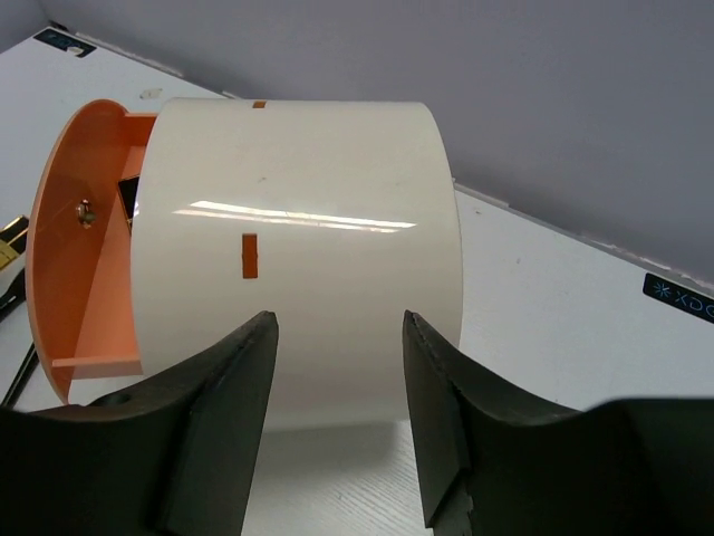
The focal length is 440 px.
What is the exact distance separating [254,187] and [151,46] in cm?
62.8

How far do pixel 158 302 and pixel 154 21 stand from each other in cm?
62.2

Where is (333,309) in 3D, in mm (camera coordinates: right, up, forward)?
(-12, -18, 221)

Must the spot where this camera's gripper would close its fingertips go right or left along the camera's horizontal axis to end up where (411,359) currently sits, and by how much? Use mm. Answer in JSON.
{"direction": "right", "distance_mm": 22}

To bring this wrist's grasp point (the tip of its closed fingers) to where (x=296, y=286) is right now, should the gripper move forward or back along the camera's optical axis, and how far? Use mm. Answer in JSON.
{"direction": "forward", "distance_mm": 67}

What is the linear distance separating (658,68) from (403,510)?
451 mm

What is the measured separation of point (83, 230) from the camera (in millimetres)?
255

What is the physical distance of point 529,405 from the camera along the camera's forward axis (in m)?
0.07

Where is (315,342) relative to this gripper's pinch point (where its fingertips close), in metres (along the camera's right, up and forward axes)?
(-0.015, -0.018, 0.075)

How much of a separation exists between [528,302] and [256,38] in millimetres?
484

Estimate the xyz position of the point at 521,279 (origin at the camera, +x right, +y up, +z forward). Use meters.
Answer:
(0.188, -0.006, 0.499)

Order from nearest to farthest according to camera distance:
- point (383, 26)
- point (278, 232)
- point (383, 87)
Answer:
point (278, 232)
point (383, 26)
point (383, 87)

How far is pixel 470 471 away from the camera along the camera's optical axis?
67 millimetres

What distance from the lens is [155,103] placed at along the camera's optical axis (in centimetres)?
63.4

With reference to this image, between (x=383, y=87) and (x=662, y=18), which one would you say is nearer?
(x=662, y=18)

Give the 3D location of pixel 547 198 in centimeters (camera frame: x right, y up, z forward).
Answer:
(24.0, 9.6, 54.9)

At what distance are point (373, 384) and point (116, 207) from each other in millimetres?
210

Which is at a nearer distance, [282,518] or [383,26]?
[282,518]

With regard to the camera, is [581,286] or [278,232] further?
[581,286]

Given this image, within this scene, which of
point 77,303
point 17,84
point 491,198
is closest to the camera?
point 77,303

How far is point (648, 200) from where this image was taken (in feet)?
1.59

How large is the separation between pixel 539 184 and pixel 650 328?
0.21 metres

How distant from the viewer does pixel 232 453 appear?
0.10 meters

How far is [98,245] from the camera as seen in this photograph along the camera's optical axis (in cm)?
27.1

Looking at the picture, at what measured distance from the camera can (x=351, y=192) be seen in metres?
0.23

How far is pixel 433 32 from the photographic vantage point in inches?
18.18

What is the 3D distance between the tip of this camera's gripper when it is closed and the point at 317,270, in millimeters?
72
